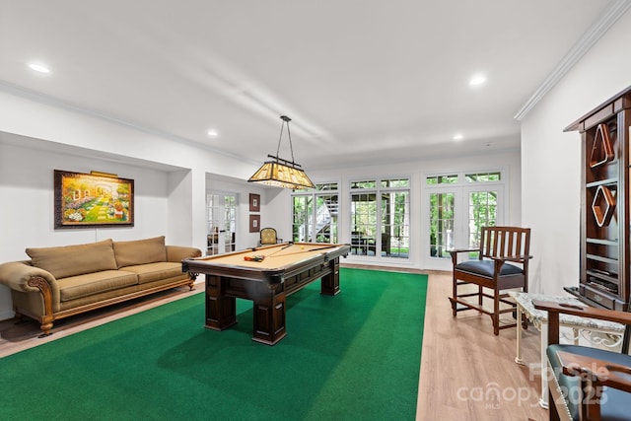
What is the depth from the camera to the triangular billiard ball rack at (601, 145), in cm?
165.9
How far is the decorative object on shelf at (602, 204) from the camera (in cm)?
164.3
